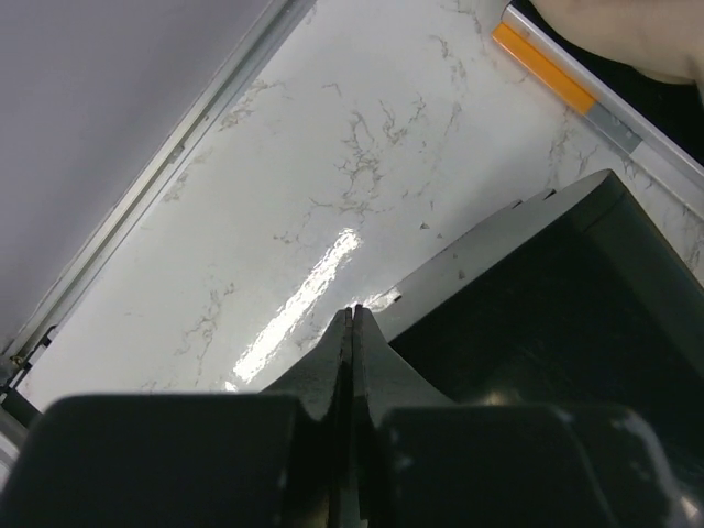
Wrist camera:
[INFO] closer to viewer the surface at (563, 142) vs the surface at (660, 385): the surface at (660, 385)
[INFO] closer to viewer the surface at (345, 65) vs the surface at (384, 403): the surface at (384, 403)
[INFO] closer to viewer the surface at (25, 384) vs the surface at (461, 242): the surface at (461, 242)
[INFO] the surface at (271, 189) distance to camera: 33.5 cm
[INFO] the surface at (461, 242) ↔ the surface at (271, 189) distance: 15.0 cm
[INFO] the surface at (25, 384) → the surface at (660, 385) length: 45.0 cm
